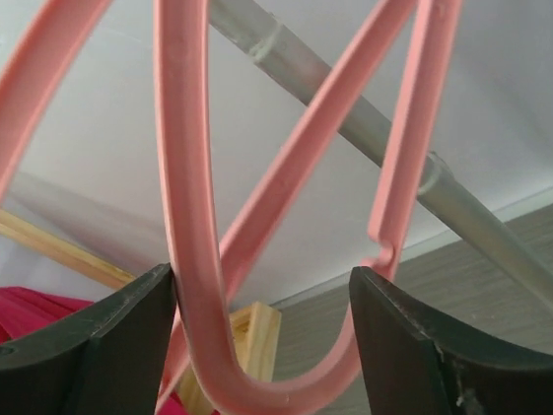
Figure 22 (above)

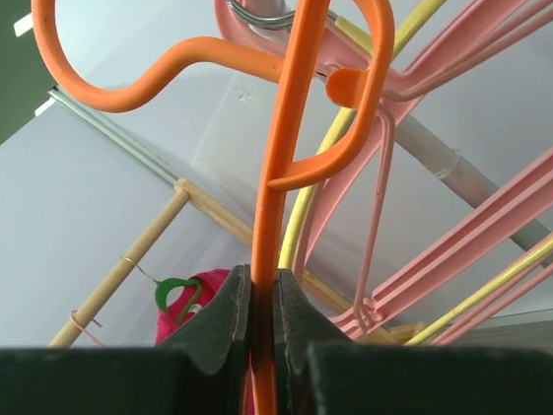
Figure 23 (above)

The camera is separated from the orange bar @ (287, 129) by 10.7 centimeters.
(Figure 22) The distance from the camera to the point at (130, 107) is 50.3 centimeters.
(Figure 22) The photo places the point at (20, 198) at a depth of 68.9 centimeters.
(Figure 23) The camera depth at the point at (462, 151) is 53.0 centimeters.
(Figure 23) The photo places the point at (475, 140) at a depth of 50.9 centimeters.
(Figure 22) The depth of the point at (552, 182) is 47.0 centimeters.
